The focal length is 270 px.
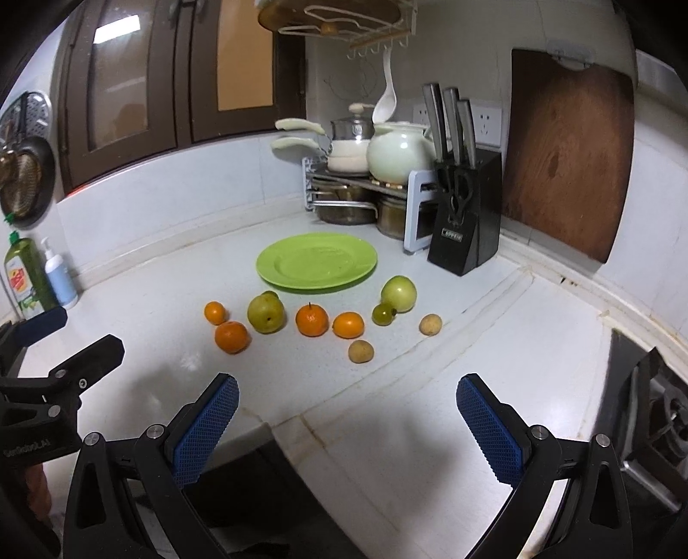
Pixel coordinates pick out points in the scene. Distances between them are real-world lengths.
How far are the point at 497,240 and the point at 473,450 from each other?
0.452 metres

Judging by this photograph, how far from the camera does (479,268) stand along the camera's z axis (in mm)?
481

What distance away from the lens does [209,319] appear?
33.9cm

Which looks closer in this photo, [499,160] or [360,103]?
[499,160]

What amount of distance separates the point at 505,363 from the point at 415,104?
0.647m

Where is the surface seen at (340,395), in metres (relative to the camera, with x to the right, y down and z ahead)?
(-0.008, 0.102, 0.259)

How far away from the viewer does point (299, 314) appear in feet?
1.070

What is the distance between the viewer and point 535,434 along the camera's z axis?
62 mm

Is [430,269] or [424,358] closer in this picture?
[424,358]

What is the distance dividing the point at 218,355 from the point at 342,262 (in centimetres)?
27.7

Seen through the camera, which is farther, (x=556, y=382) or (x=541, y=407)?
(x=556, y=382)

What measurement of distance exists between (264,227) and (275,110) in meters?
0.371

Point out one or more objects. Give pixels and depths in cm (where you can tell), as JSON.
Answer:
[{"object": "stove", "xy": [654, 413]}, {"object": "large yellow-green pear", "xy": [265, 313], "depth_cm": 31.4}, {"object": "green apple", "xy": [399, 293], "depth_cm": 34.6}, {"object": "empty green plate", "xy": [317, 261], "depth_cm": 49.1}]

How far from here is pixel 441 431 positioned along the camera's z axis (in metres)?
0.218

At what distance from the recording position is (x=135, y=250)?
509 millimetres

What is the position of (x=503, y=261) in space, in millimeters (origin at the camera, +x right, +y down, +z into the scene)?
(341, -75, 509)

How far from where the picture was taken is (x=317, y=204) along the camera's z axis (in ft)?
1.948

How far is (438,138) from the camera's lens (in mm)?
351
